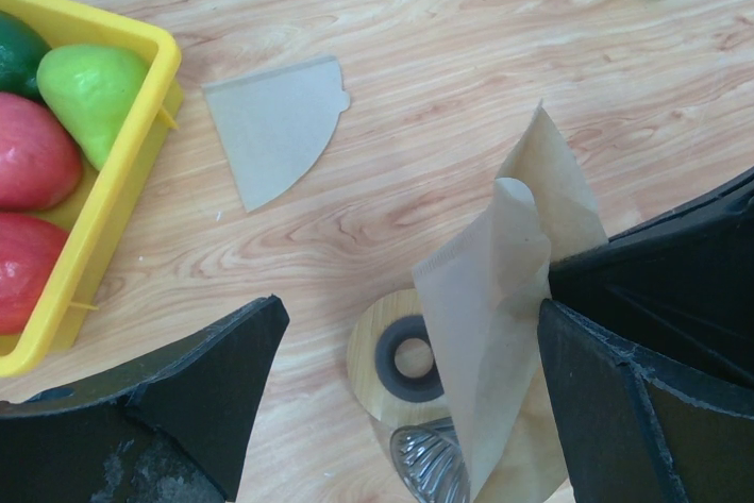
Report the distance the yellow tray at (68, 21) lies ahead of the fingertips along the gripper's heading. Approx. 249 millimetres.
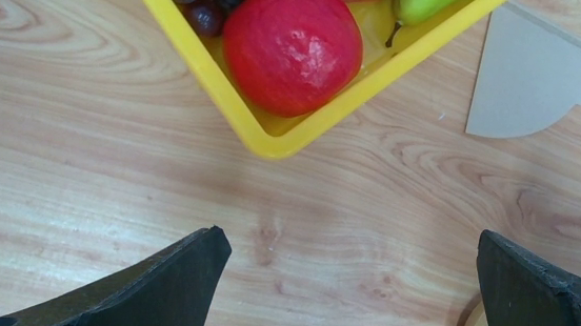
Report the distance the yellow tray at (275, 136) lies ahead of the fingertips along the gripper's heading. Approx. 103 millimetres.
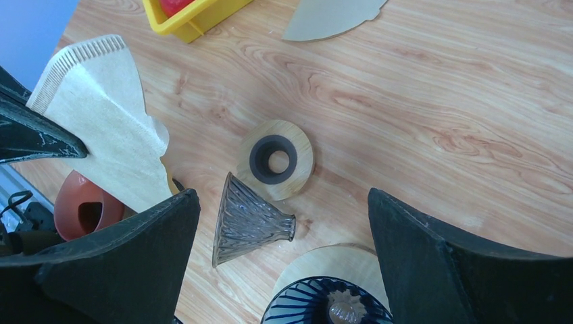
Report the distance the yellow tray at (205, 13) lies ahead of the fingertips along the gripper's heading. Approx. 337 millimetres.
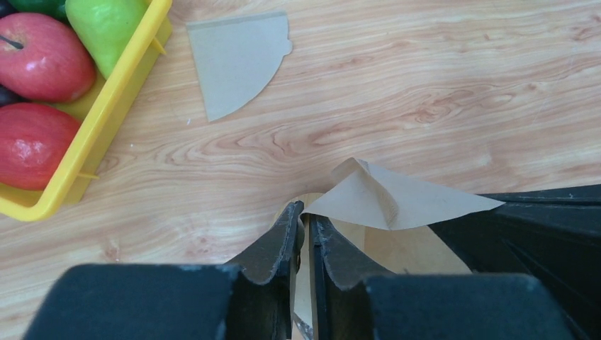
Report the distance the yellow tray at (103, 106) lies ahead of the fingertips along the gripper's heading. Approx. 132 millimetres.
